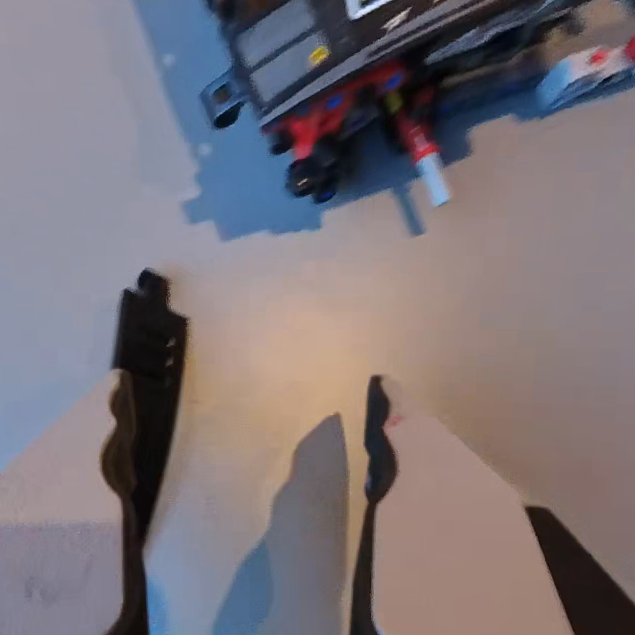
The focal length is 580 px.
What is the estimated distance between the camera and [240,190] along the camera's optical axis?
0.642 ft

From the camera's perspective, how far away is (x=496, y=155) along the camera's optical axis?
21.6cm

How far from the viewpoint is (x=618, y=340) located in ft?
0.67

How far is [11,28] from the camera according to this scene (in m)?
0.20

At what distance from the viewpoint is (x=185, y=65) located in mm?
205

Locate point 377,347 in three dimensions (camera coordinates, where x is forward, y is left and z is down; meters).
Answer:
(0.189, -0.018, 0.012)

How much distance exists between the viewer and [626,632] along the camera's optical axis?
0.07m

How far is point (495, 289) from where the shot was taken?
202 millimetres

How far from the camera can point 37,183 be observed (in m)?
0.18

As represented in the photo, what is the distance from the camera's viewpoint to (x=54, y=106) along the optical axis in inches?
7.56
